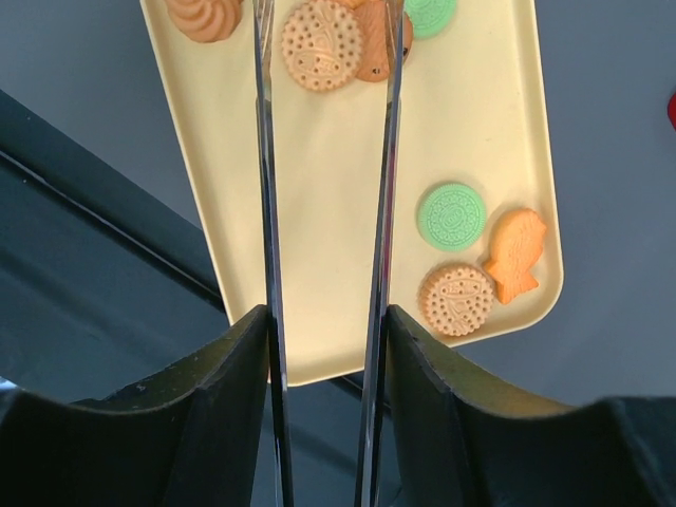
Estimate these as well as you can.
(1) To get the green round cookie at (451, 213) out of the picture by the longest sideways route, do I slide it left or right?
Solution: left
(2) If a curtain were drawn across the photo starting from the left edge, would the green round cookie be hidden before the centre is?
Solution: no
(3) Suppose the planner mirrors the frame horizontally. Which side, right or left, holds the yellow tray at (472, 94)?
Solution: left
(4) Want the yellow tray at (472, 94) closer to the image centre? Push it from which side, left or right?
Solution: right
